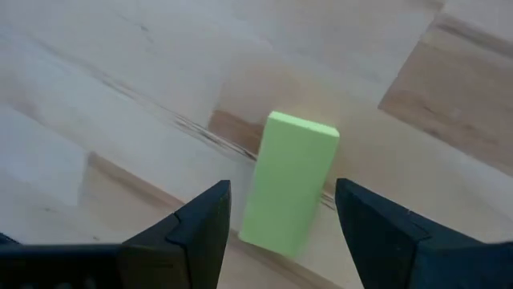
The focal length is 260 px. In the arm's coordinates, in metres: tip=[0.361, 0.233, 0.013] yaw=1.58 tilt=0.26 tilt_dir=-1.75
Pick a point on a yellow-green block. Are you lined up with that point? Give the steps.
Yellow-green block: pixel (300, 140)
Going straight down, the gripper lands at: (287, 187)
Gap right in the image ≈ 0.004 m
Gap up in the image ≈ 0.020 m
Image right, in the arm's axes = (cos(yaw), sin(yaw)) = (cos(1.58), sin(1.58)) = (-0.009, 1.000)
Image up, in the arm's axes = (-sin(yaw), cos(yaw)) = (-1.000, -0.009)
Move = gap right * image right + gap up * image up = 0.004 * (-0.009, 1.000) + 0.020 * (-1.000, -0.009) = (-0.020, 0.004) m
Goal = tip + move = (0.361, 0.233) + (-0.020, 0.004) = (0.341, 0.237) m
Distance to move = sqrt((-0.020)^2 + 0.004^2) = 0.02040 m
Lined up (within 0.02 m)? 0.02040 >= 0.02, so no
